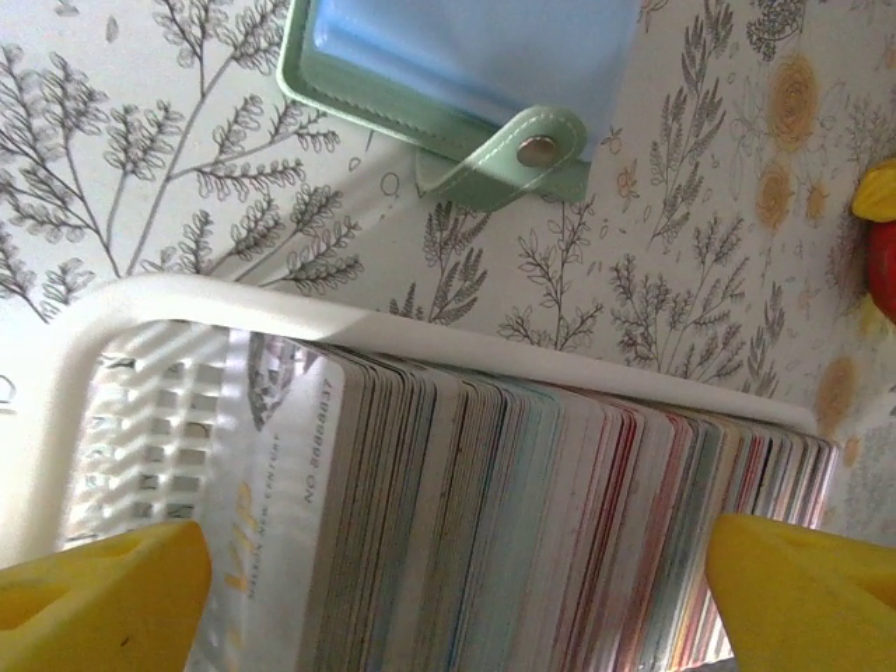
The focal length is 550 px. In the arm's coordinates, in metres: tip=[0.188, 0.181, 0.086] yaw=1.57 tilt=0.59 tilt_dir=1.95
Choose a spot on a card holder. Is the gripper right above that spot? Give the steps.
Card holder: pixel (406, 69)
Spot straight below the gripper: (406, 495)
Error right in the picture ~ 0.027 m
Error up in the picture ~ 0.091 m
Picture right, in the arm's axes = (cos(yaw), sin(yaw)) = (cos(1.57), sin(1.57)) = (0.001, 1.000)
Picture up, in the arm's axes = (-sin(yaw), cos(yaw)) = (-1.000, 0.001)
Move = error right * picture right + error up * picture up = 0.027 * (0.001, 1.000) + 0.091 * (-1.000, 0.001) = (-0.091, 0.027) m
New position = tip + move = (0.188, 0.181) + (-0.091, 0.027) = (0.097, 0.208) m
Length of the move = sqrt((-0.091)**2 + 0.027**2) = 0.095 m
Lined up (within 0.02 m)? 0.095 >= 0.02, so no
